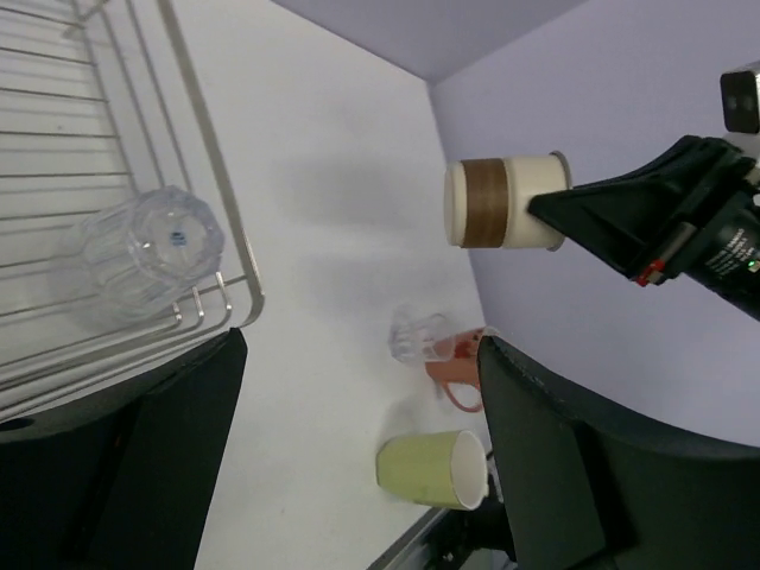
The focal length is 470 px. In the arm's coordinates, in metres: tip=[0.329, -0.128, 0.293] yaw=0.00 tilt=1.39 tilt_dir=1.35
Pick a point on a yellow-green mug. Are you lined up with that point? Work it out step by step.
Yellow-green mug: at (434, 469)
Where the gripper would land if lowered vertically: (57, 412)
Gap right in the image ≈ 0.342 m
Gap up in the image ≈ -0.025 m
Image right, in the arm's axes = (cos(yaw), sin(yaw)) = (cos(0.00), sin(0.00)) = (1.000, 0.000)
Image up, in the arm's axes = (-sin(yaw), cos(yaw)) = (0.000, 1.000)
Move = gap right · image right + gap up · image up = 0.342 · (1.000, 0.000) + (-0.025) · (0.000, 1.000) = (0.342, -0.025) m
Target = tip + move = (0.329, -0.128) + (0.342, -0.025) = (0.671, -0.153) m
Distance to move = √(0.342² + (-0.025)²) = 0.343 m
Lined up (within 0.02 m)? 0.343 ≥ 0.02, so no
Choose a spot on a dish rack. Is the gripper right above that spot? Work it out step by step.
Dish rack: at (107, 121)
Where the gripper would land if lowered vertically: (57, 412)
Gap right in the image ≈ -0.025 m (as if seen from straight overhead; perspective puts the point's pixel right of the landing spot)
Gap up in the image ≈ 0.237 m
Image right, in the arm's axes = (cos(yaw), sin(yaw)) = (cos(0.00), sin(0.00)) = (1.000, 0.000)
Image up, in the arm's axes = (-sin(yaw), cos(yaw)) = (0.000, 1.000)
Move = gap right · image right + gap up · image up = -0.025 · (1.000, 0.000) + 0.237 · (0.000, 1.000) = (-0.025, 0.237) m
Target = tip + move = (0.329, -0.128) + (-0.025, 0.237) = (0.304, 0.109) m
Distance to move = √((-0.025)² + 0.237²) = 0.238 m
Lined up (within 0.02 m)? 0.238 ≥ 0.02, so no
